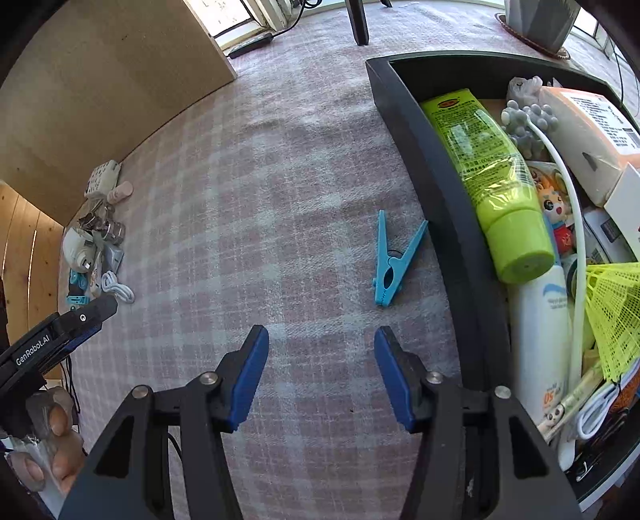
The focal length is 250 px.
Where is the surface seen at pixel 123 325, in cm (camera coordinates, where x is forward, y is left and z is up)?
(19.8, 21.5, -6.5)

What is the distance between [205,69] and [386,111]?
22.9 cm

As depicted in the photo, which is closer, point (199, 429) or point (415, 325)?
point (199, 429)

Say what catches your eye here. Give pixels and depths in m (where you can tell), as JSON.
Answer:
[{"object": "white cord", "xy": [578, 227]}, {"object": "blue clothes peg", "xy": [394, 264], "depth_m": 0.126}, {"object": "checked tablecloth", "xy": [248, 192], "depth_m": 0.176}, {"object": "green tube", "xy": [492, 180], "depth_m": 0.085}, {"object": "black tray", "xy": [436, 192], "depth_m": 0.099}, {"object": "white bottle", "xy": [540, 344]}]

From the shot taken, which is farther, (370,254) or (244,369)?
(370,254)

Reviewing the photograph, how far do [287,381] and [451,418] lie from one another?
0.356 feet

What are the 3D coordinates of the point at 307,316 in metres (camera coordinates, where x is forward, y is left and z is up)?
(0.145, 0.008, -0.030)

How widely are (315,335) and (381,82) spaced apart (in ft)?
0.514

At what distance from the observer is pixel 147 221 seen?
8.28 inches

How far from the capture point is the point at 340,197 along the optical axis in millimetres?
153

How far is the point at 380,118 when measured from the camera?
0.518 ft

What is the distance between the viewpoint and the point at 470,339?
9.3 centimetres

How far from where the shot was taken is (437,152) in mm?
95

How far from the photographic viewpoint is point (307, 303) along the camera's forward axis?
5.78 inches

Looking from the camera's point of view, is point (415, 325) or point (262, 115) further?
point (262, 115)

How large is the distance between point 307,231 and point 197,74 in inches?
9.92

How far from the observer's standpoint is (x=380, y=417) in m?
0.122

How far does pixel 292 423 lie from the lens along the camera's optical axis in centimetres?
13.4
